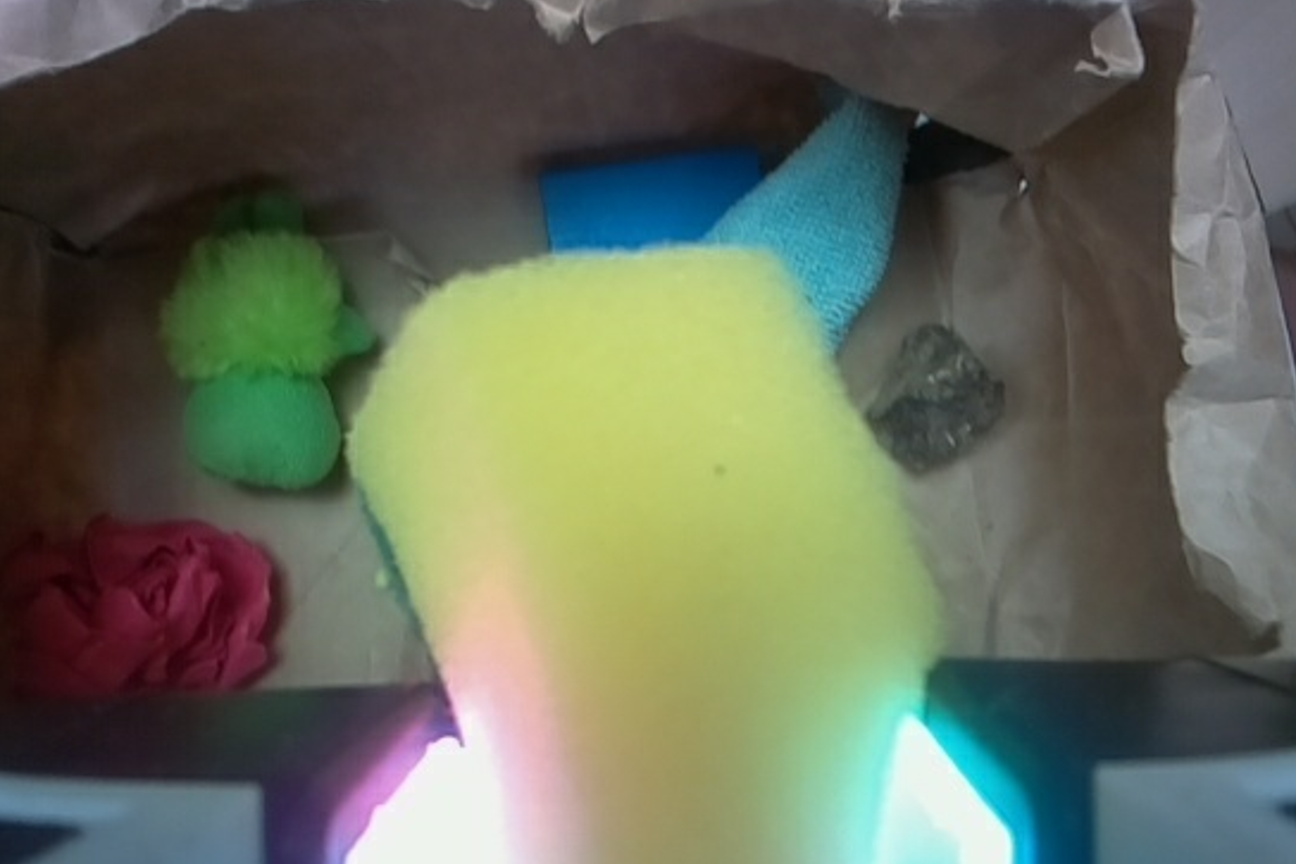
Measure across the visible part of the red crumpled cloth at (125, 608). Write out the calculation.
True size ~ 6.2 cm
Edge pixels: (5, 608), (275, 608)
Apparent size = 275 - 5 = 270 px
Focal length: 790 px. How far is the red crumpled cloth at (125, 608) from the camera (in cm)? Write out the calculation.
Distance = focal length * true size / apparent size = 790 * 6.2 / 270 = 18.1 cm
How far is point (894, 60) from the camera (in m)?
0.160
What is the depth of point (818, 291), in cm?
20.3
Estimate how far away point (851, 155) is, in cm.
20.0
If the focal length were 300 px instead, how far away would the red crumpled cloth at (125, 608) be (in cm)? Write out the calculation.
Distance = focal length * true size / apparent size = 300 * 6.2 / 270 = 6.9 cm
